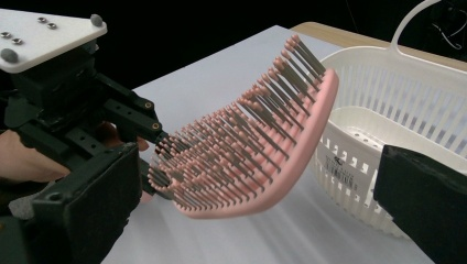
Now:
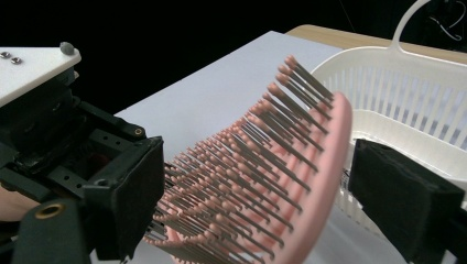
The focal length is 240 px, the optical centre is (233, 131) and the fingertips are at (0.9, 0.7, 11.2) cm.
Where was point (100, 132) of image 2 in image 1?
[114, 102]
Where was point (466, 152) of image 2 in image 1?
[459, 156]
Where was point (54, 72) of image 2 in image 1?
[84, 39]
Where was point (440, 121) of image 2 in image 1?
[436, 125]
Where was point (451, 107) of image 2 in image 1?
[439, 109]
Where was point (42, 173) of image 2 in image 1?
[60, 132]
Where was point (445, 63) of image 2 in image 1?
[440, 67]
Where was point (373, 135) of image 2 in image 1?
[367, 132]
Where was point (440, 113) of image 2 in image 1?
[429, 115]
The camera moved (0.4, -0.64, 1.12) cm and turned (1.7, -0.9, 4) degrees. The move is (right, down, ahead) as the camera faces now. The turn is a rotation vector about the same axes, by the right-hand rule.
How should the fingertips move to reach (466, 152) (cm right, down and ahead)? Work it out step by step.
Same point in image 1: (459, 156)
Lens distortion: small
Without the rotation = (459, 156) rotated by (-1.7, 0.9, -4) degrees = (468, 147)
Disparity in y = 147 - 152 = -5 px, too small to triangulate
Estimated depth ≈ 19.5 cm
Right of the camera ≈ 19.1 cm
Down from the camera ≈ 1.7 cm
Offset = (right, down, depth) - fingertips = (19.1, 1.7, 19.5) - (0.9, 0.7, 11.2) = (18.2, 1.0, 8.3) cm
If I closed now, would that point be between the fingertips? no
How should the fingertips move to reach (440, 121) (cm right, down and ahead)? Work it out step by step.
Same point in image 1: (436, 125)
Lens distortion: small
Without the rotation = (436, 125) rotated by (-1.7, 0.9, -4) degrees = (442, 118)
Disparity in y = 118 - 121 = -3 px, too small to triangulate
Estimated depth ≈ 20.1 cm
Right of the camera ≈ 17.5 cm
Down from the camera ≈ -0.9 cm
Offset = (right, down, depth) - fingertips = (17.5, -0.9, 20.1) - (0.9, 0.7, 11.2) = (16.6, -1.6, 8.9) cm
If I closed now, would that point be between the fingertips? no
